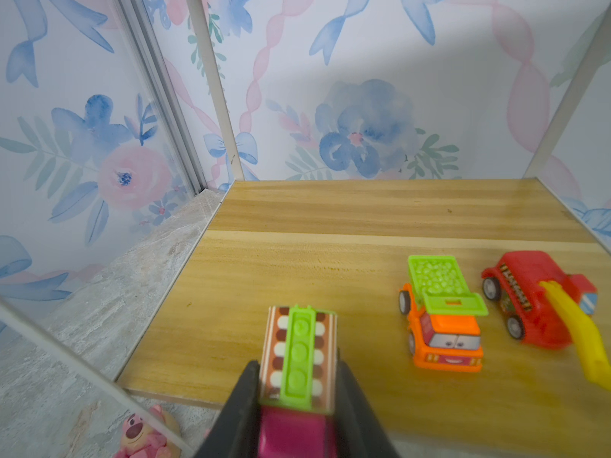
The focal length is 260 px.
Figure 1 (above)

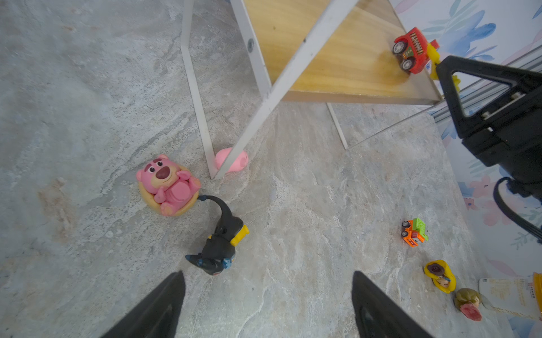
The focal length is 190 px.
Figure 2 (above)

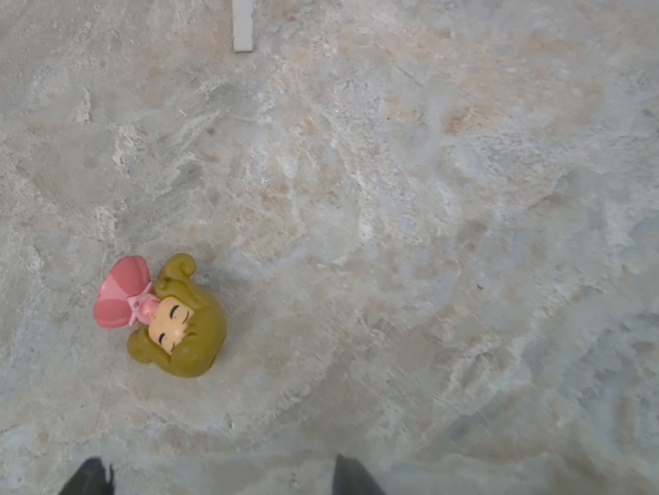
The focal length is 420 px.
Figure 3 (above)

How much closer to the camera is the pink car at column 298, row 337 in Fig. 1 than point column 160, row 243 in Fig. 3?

118 mm

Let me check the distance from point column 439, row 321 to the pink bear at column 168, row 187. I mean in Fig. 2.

528 mm

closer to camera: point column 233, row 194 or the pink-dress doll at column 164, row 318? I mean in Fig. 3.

the pink-dress doll at column 164, row 318

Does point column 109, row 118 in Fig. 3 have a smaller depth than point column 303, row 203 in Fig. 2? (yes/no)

yes

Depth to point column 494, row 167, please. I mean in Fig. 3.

250 mm

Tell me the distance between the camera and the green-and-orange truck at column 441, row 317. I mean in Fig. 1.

119 mm

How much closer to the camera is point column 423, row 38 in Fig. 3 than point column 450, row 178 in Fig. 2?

313 mm

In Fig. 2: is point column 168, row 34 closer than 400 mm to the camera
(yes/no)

yes

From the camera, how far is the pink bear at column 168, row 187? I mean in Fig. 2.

195 mm

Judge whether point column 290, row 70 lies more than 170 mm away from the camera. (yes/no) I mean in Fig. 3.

yes

